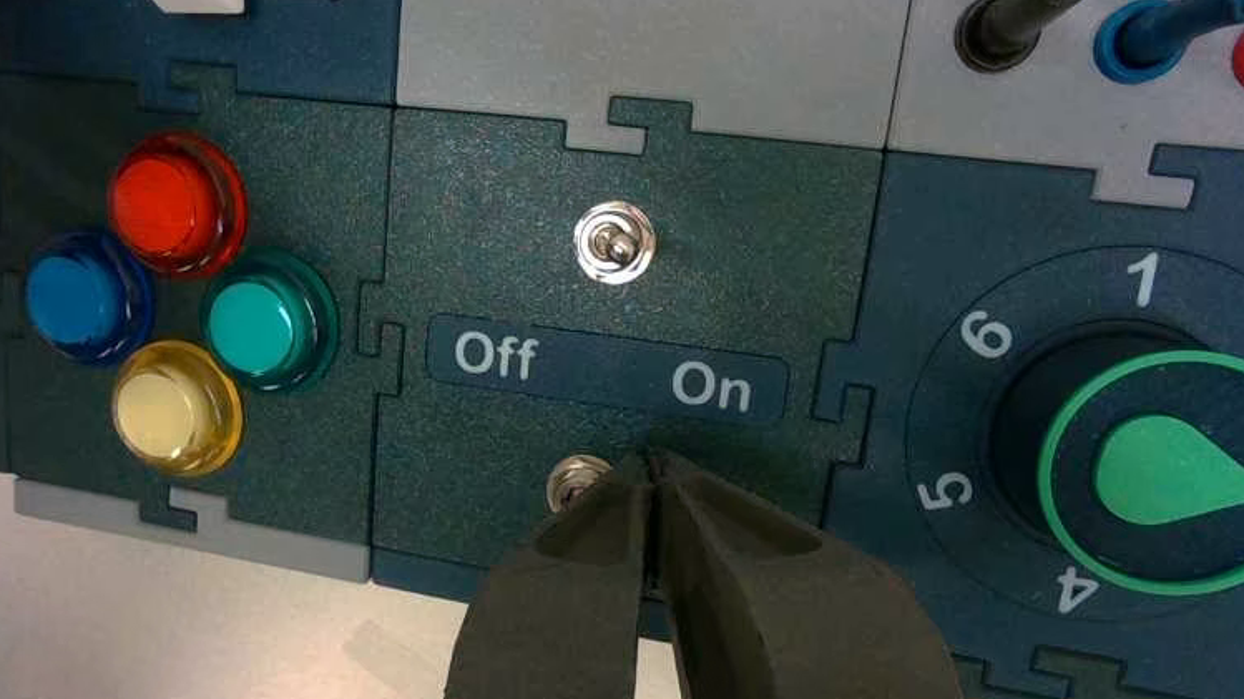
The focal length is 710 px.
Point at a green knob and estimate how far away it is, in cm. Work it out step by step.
Location: (1175, 470)
Opposite edges: (1175, 352), (1175, 593)
Size in pixels = 593 - 352 = 241 px
True size ≈ 4.0 cm
Distance = focal length · true size / size in pixels = 710 · 4.0 / 241 = 11.8 cm
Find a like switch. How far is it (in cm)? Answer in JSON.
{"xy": [613, 244], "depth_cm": 14.4}
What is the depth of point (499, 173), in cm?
14.6
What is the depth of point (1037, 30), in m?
0.113
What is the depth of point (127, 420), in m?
0.160
